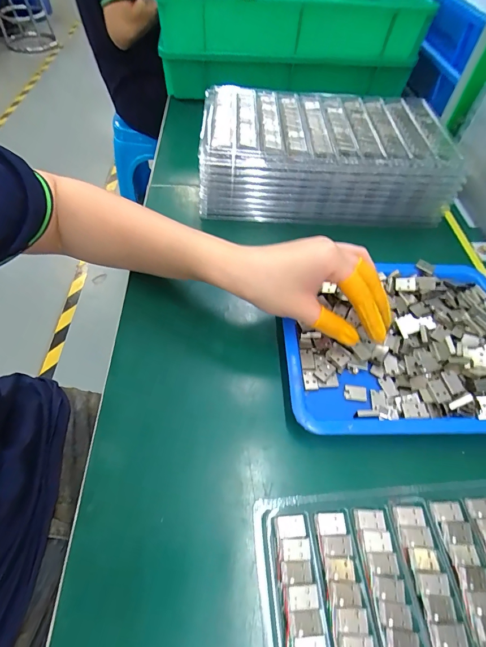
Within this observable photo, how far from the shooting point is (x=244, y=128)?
394 mm

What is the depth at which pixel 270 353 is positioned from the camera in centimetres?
32.1

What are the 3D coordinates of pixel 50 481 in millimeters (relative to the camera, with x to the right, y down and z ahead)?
(-197, 161, 346)

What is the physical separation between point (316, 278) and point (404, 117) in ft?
1.056

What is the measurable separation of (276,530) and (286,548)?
0.012 m

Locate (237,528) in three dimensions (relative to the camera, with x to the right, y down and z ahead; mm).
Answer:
(-4, 140, 230)

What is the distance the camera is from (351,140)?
38.6cm

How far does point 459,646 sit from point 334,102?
52.9cm

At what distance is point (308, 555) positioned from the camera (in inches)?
8.62

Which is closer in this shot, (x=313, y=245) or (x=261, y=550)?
(x=261, y=550)

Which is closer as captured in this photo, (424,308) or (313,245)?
(313,245)

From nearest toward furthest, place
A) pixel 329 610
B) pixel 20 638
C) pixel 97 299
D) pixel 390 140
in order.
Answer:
pixel 329 610, pixel 20 638, pixel 390 140, pixel 97 299

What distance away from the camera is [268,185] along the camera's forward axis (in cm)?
38.7

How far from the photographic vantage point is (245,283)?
264 millimetres

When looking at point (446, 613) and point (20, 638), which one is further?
point (20, 638)

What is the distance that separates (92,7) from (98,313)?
92.5 centimetres

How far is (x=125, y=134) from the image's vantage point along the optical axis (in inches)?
44.50

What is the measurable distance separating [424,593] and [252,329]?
0.762ft

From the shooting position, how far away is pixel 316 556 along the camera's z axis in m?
0.220

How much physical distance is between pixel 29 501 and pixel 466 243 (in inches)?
21.61

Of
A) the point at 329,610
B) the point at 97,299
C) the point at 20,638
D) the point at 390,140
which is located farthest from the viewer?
the point at 97,299

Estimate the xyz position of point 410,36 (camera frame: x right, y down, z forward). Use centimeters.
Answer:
(28.0, -47.8, 56.5)

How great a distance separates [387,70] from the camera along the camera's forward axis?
1.825 ft
